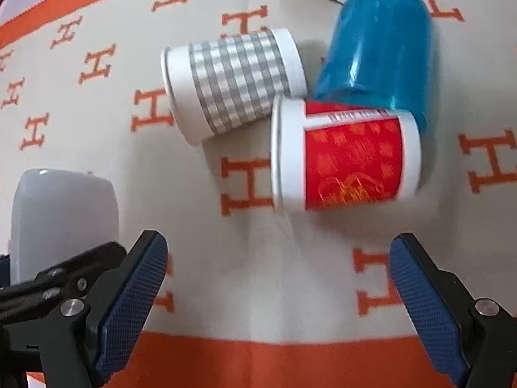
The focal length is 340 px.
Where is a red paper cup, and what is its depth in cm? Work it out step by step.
Pixel: (334, 154)
Endpoints: (346, 106), (346, 205)
Apparent size = 205 − 106 = 99 px
Physical size ≈ 5.5 cm
Distance from the camera = focal length × physical size ÷ apparent size = 340 × 5.5 ÷ 99 = 18.9 cm
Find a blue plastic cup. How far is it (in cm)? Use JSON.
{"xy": [378, 61], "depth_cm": 19.3}
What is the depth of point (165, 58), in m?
0.214
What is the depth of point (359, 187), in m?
0.180
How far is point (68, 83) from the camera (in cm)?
34.8
